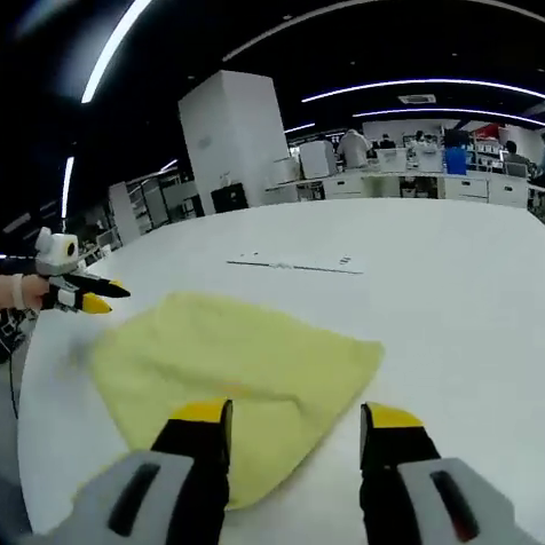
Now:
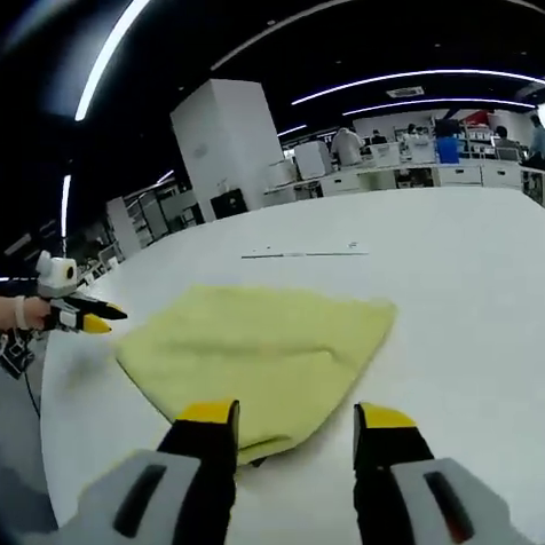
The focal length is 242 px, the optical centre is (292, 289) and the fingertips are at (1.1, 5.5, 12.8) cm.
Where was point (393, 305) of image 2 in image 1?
[378, 344]
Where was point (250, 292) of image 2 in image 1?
[229, 308]
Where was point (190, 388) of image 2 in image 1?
[159, 415]
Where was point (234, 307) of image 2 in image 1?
[209, 323]
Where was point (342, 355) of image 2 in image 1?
[314, 403]
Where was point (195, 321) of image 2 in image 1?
[168, 336]
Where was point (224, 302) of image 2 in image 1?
[202, 317]
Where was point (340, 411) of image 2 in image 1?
[305, 465]
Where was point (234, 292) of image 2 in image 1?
[213, 306]
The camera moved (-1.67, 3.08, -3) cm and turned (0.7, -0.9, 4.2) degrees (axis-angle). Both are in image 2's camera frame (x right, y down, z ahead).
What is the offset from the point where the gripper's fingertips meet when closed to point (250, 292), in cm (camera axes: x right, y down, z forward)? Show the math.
In image 1: (229, 308)
Lens distortion: small
Corrected for the turn = (229, 308) rotated by (-0.7, 0.9, -4.2) degrees = (235, 315)
Disparity in y = 315 − 292 = 23 px
Pixels from centre = 315 − 289 = 26 px
Depth = (focal length × move down − pixels from centre × move ahead) / disparity = (242 × 3.08 − 26 × (-3)) / 23 = (745.36 − (-78)) / 23 = 823.36 / 23 = 35.8 cm
Right of the camera = (x − centre x) × depth / focal length = (250 − 292) × 35.8 / 242 = -6.2 cm
Down from the camera = (y − centre y) × depth / focal length = (292 − 289) × 35.8 / 242 = 0.4 cm
Offset = (right, down, depth) − fingertips = (-6.2, 0.4, 35.8) − (1.1, 5.5, 12.8) = (-7.3, -5.1, 23.0) cm
Between the fingers? no
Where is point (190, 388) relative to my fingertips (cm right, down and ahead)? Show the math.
In image 1: (159, 415)
Lens distortion: too large to triangulate
Depth ≈ 20.7 cm
Right of the camera ≈ -9.9 cm
Down from the camera ≈ 9.7 cm
Offset = (right, down, depth) − fingertips = (-9.9, 9.7, 20.7) − (1.1, 5.5, 12.8) = (-11.0, 4.2, 7.9) cm
Between the fingers? no
